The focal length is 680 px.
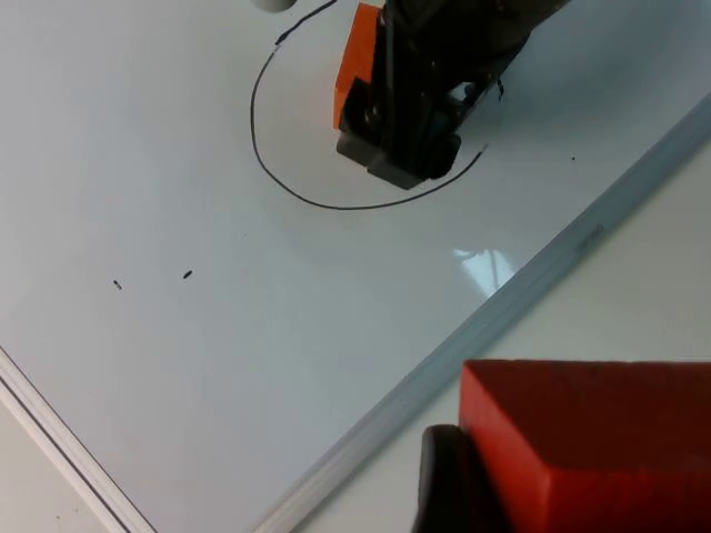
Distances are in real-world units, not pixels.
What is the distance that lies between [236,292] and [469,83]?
0.560 ft

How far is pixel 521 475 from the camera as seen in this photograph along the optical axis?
0.086 meters

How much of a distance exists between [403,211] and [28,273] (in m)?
0.210

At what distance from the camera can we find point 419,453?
373 millimetres

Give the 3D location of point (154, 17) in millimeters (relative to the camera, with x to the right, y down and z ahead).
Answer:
(-121, -155, 406)

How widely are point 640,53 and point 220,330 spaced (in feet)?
0.979

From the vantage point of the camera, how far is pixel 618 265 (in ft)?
1.303

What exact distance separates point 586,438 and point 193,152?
34.1cm

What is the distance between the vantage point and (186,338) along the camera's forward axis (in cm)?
37.3

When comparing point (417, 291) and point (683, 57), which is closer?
point (417, 291)

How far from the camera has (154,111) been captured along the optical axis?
0.395 m

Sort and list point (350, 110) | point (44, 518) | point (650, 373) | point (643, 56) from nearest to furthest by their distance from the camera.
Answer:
point (650, 373) < point (350, 110) < point (44, 518) < point (643, 56)

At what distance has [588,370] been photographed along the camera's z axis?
117mm

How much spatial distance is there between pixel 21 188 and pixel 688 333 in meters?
0.385

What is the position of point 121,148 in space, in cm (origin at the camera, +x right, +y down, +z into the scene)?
(-13.5, -7.4, 39.0)

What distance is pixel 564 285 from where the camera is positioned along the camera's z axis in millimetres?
394

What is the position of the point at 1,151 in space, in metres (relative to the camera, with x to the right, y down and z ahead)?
(-0.202, -0.072, 0.389)

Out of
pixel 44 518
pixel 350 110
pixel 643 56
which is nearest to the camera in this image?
pixel 350 110

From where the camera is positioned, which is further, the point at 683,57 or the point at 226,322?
the point at 683,57

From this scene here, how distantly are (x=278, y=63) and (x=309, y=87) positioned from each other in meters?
0.023

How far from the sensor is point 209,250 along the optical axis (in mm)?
381

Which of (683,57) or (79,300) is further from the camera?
(683,57)

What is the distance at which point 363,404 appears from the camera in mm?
372
